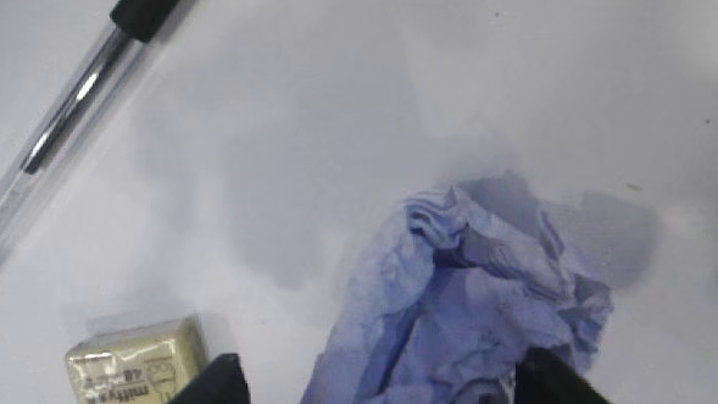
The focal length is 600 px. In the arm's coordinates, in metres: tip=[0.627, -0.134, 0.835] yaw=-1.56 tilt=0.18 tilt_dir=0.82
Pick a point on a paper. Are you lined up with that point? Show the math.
Paper: pixel (455, 291)
Going straight down, the gripper lands at: (378, 368)
Error right in the picture ≈ 0.014 m
Error up in the picture ≈ 0.014 m
Picture right, in the arm's axes = (cos(yaw), sin(yaw)) = (cos(-1.56), sin(-1.56)) = (0.011, -1.000)
Picture up, in the arm's axes = (-sin(yaw), cos(yaw)) = (1.000, 0.011)
Move = error right * picture right + error up * picture up = 0.014 * (0.011, -1.000) + 0.014 * (1.000, 0.011) = (0.014, -0.014) m
New position = tip + move = (0.627, -0.134) + (0.014, -0.014) = (0.641, -0.148) m
Distance to move = sqrt(0.014^2 + (-0.014)^2) = 0.01980 m
Lined up (within 0.02 m)? 0.01980 < 0.02, so yes
